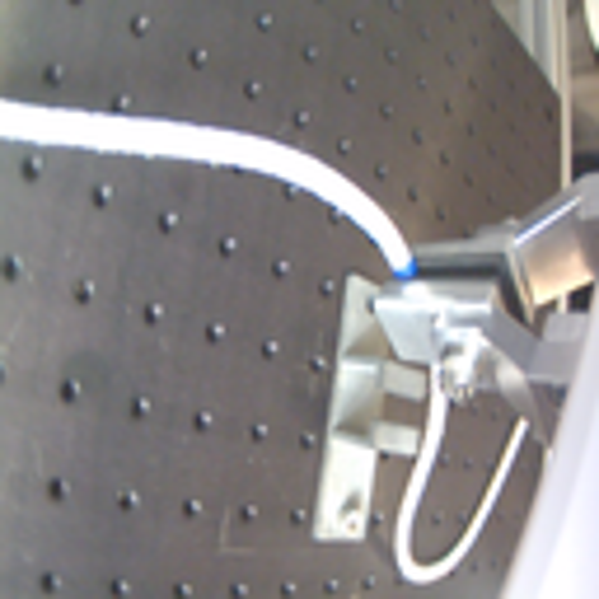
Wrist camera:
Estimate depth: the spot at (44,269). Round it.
~0.14 m
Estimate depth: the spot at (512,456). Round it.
~0.29 m
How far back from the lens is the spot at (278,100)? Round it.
~0.19 m
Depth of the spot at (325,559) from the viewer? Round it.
~0.20 m
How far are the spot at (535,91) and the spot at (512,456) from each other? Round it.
~0.20 m
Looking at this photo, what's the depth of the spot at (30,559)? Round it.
~0.13 m
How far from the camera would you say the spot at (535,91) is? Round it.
~0.33 m
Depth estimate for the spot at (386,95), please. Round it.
~0.23 m
